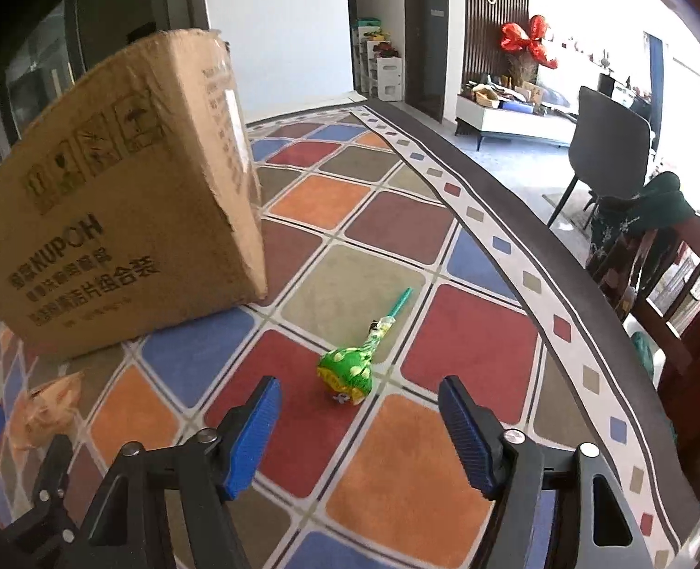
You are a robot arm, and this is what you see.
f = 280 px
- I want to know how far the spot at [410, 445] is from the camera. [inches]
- 4.2 inches
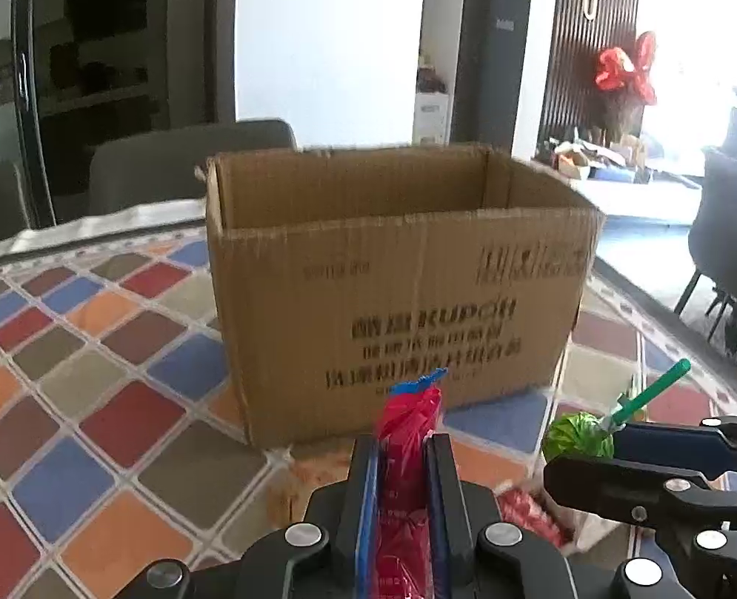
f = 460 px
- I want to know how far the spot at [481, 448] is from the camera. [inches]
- 11.0 inches
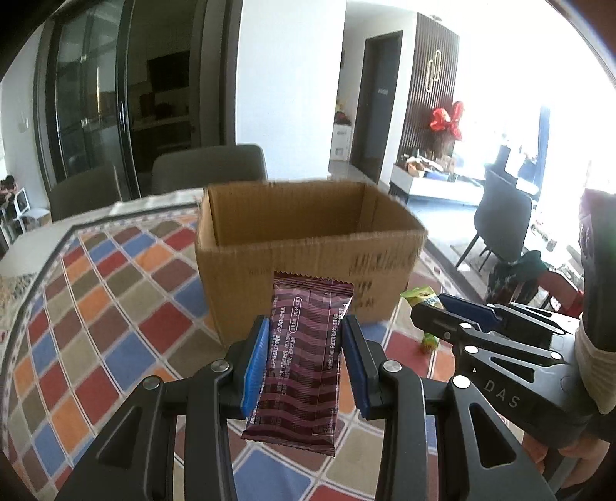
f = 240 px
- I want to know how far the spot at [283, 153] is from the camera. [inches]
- 52.2 inches
